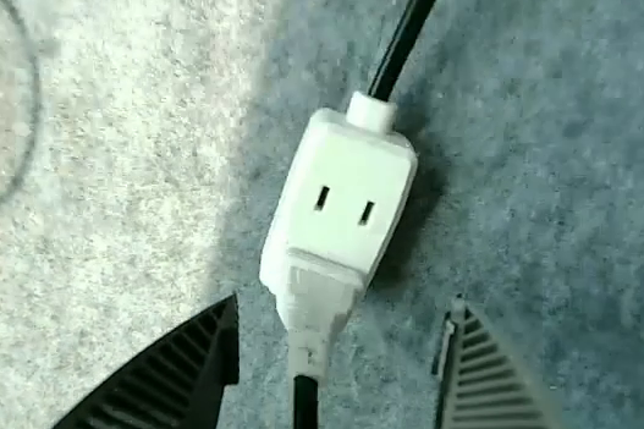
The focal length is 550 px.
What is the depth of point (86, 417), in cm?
9.1
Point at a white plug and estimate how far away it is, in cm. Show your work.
Pixel: (351, 174)
Opposite edges: (275, 216), (382, 254)
Size in the image = sqrt((382 - 275)**2 + (254 - 216)**2) = 114 px
Actual size ~ 2.9 cm
Distance from the camera = focal length * actual size / size in the image = 550 * 2.9 / 114 = 14.0 cm
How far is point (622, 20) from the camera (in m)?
0.136
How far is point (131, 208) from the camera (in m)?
0.177
